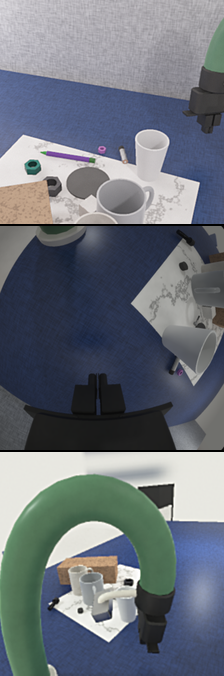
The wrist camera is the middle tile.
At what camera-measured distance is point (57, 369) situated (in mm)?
162

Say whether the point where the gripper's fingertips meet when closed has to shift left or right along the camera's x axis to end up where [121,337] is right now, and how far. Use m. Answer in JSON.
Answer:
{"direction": "right", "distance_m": 0.032}

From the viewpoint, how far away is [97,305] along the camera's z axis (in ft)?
0.488

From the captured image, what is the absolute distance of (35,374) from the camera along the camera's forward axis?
154 millimetres

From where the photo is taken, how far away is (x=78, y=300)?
14.0cm

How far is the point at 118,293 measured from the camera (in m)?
0.150

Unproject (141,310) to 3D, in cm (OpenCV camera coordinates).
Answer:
(5.0, -4.6, 16.6)

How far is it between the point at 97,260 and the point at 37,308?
124mm

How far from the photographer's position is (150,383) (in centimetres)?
22.2

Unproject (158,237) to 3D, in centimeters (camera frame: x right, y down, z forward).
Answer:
(11.1, -21.4, 13.2)

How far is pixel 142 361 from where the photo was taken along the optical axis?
196mm

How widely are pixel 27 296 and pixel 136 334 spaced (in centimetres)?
19.7

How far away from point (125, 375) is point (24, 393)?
247 millimetres

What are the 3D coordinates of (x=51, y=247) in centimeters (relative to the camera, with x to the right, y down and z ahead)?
(-9.4, -15.4, 10.2)

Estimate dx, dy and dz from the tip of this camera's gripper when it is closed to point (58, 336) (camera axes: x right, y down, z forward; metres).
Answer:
(-0.068, -0.051, 0.035)

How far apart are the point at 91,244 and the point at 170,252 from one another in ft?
0.564

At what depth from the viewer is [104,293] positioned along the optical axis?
0.146 m

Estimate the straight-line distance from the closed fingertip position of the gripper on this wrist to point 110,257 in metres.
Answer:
0.181

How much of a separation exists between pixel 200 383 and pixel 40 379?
61.9 centimetres

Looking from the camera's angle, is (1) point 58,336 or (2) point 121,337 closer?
(1) point 58,336

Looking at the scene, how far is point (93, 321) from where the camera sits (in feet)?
0.507

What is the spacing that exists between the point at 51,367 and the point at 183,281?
0.326 meters
